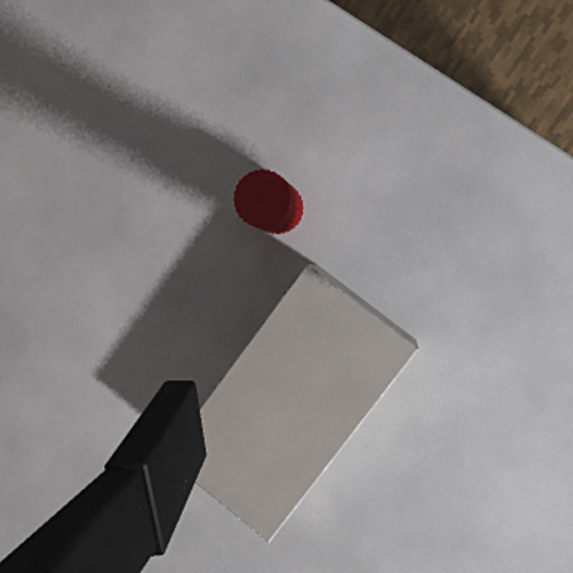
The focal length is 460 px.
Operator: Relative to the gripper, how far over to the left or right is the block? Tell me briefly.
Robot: Approximately 0.033 meters to the left.
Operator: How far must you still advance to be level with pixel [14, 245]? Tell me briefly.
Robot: Approximately 0.115 meters.
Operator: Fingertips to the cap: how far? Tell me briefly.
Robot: Around 0.104 meters, I'd say.
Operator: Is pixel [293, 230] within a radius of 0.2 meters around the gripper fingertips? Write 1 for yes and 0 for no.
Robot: 1
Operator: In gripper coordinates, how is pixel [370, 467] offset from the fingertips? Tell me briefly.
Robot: Should be 0.002 meters to the left, 0.074 meters down and 0.065 meters forward.
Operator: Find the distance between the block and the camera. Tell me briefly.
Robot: The block sits about 0.182 meters away.
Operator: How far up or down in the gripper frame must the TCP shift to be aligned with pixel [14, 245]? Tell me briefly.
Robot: Moving 0.019 meters up aligns it.
